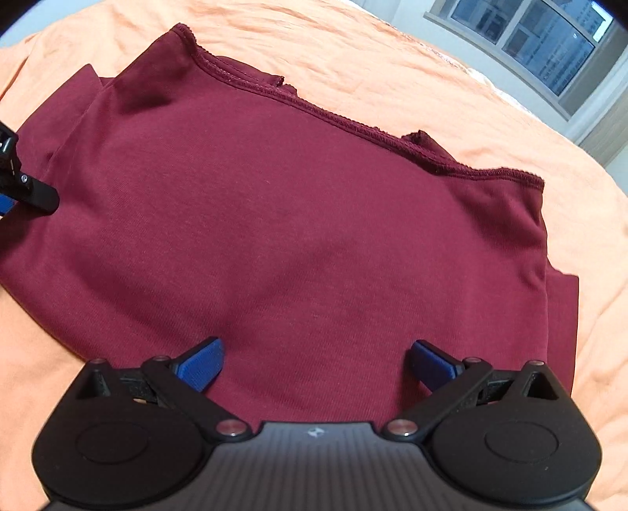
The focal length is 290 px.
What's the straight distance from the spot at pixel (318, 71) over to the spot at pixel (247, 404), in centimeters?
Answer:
Around 33 centimetres, point to point.
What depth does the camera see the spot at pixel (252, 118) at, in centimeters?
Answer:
About 21 centimetres from the camera.
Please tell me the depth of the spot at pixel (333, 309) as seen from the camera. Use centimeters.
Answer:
It's roughly 16 centimetres from the lens.
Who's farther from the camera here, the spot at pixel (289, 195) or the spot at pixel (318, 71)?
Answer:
The farther one is the spot at pixel (318, 71).
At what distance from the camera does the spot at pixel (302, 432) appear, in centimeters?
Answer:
Around 6 centimetres.
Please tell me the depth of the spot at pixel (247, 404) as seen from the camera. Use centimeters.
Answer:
The depth is 12 centimetres.
